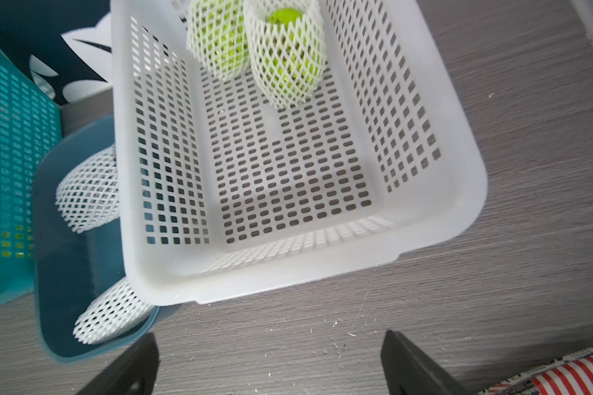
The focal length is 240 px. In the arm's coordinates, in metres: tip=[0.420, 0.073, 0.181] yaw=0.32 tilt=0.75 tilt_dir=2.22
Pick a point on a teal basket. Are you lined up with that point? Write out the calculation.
Teal basket: at (6, 125)
Going straight down, the gripper lands at: (321, 298)
Gap right in the image ≈ -0.366 m
Gap up in the image ≈ 0.187 m
Image right, in the arm's axes = (cos(yaw), sin(yaw)) = (cos(0.32), sin(0.32)) = (0.949, 0.315)
Image up, in the arm's axes = (-sin(yaw), cos(yaw)) = (-0.315, 0.949)
Move = gap right · image right + gap up · image up = -0.366 · (0.949, 0.315) + 0.187 · (-0.315, 0.949) = (-0.406, 0.062) m
Target = tip + move = (0.420, 0.073) + (-0.406, 0.062) = (0.014, 0.135) m
Distance to move = √((-0.406)² + 0.062²) = 0.411 m
Lined up (within 0.02 m)? 0.411 ≥ 0.02, so no
